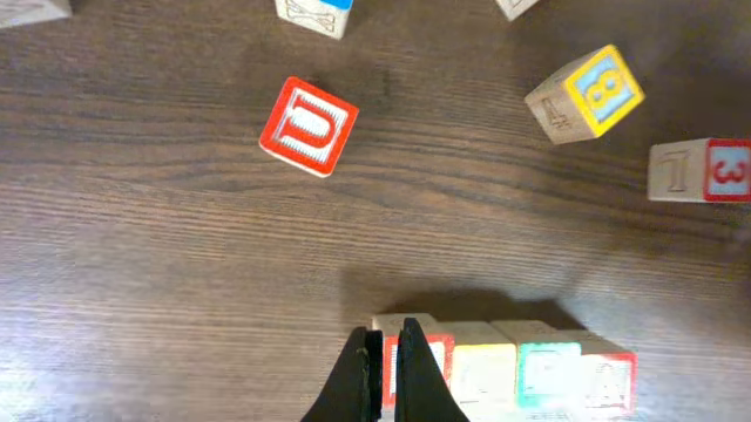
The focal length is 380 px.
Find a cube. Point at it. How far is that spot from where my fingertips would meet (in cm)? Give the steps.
Where the fingertips would meet: pixel (372, 346), depth ≈ 9.5 cm
Cube: pixel (699, 168), depth ≈ 18.0 cm
Ahead = object depth − fingertip depth = 18.0 − 9.5 = 8.5 cm
Right of the fingertips ≈ 15.6 cm
Down from the fingertips ≈ -5.5 cm
Total distance = √(ahead² + right² + down²) = √(8.5² + 15.6² + (-5.5)²) = 18.6 cm
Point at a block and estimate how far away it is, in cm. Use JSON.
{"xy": [588, 95], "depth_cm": 16.6}
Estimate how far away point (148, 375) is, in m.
0.171
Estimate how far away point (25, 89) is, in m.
0.156
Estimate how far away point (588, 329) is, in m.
0.208
